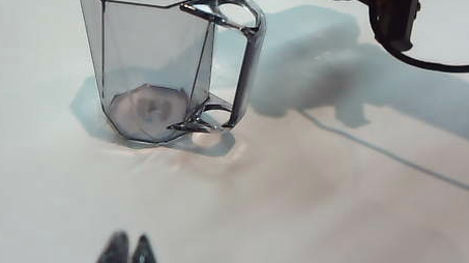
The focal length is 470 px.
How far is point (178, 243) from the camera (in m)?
0.240
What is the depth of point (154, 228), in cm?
24.7
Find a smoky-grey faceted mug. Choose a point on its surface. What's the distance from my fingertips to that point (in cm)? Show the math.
Where the fingertips would meet: at (131, 253), depth ≈ 9.5 cm
Smoky-grey faceted mug: at (151, 48), depth ≈ 25.0 cm
Ahead = object depth - fingertip depth = 25.0 - 9.5 = 15.5 cm
Right of the fingertips ≈ -0.5 cm
Down from the fingertips ≈ -4.7 cm
Distance = sqrt(ahead^2 + right^2 + down^2) = sqrt(15.5^2 + (-0.5)^2 + (-4.7)^2) = 16.2 cm
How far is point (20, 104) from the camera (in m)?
0.324
